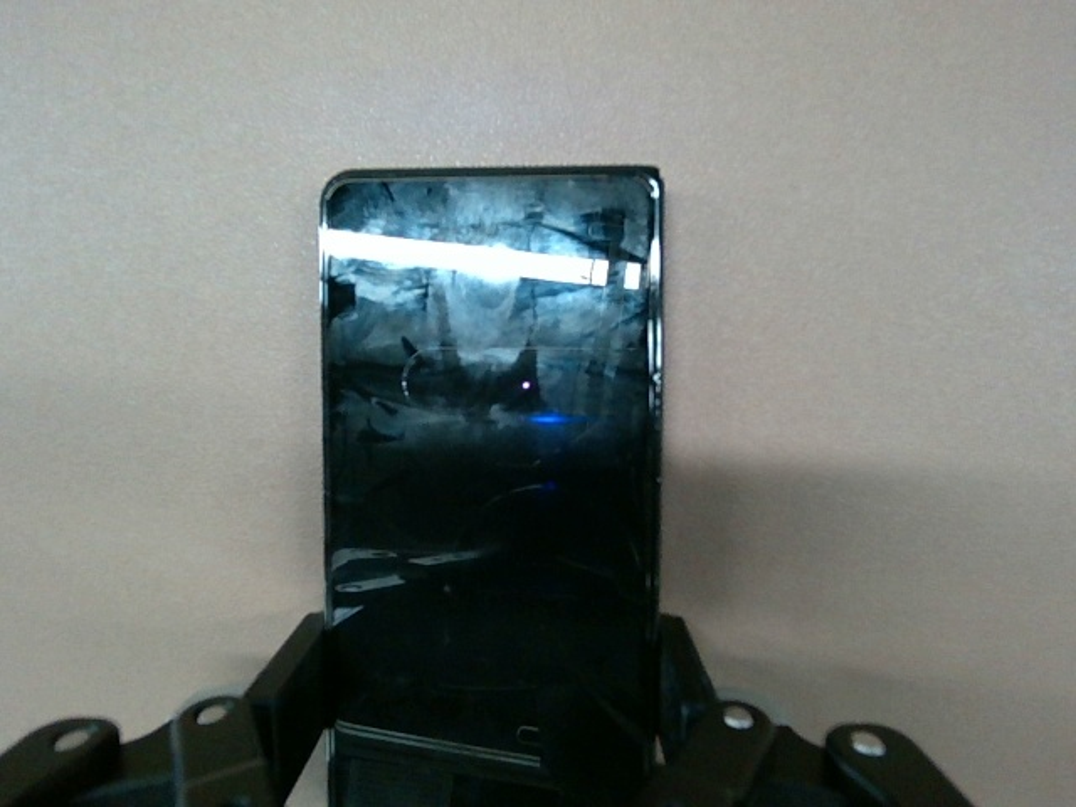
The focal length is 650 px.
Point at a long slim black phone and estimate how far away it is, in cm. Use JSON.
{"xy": [491, 298], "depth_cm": 13.3}
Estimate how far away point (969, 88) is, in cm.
13.9
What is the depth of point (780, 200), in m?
0.14
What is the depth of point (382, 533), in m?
0.14
